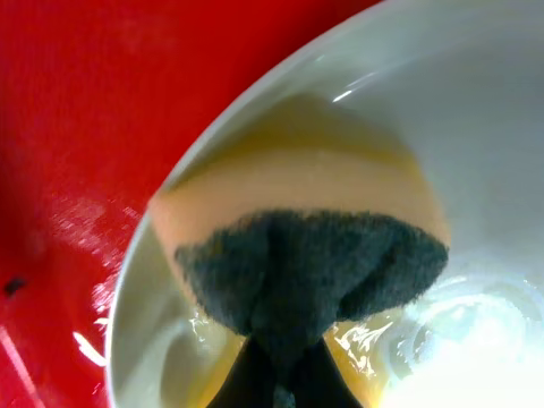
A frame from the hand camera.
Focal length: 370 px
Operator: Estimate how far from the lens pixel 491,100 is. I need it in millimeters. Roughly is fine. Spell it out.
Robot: seventy-eight millimetres
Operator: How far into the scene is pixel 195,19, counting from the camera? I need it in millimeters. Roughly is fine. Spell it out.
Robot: seventy-six millimetres
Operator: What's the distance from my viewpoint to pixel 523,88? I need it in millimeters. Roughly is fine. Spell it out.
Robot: seventy-six millimetres
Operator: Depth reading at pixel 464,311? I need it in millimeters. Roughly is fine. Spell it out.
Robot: ninety-nine millimetres
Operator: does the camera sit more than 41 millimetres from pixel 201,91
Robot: yes
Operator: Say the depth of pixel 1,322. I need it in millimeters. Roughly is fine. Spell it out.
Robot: one hundred four millimetres
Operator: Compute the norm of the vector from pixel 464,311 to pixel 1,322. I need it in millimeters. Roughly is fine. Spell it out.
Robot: one hundred twenty-eight millimetres
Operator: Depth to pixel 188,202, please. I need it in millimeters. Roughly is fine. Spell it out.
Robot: eighty-four millimetres
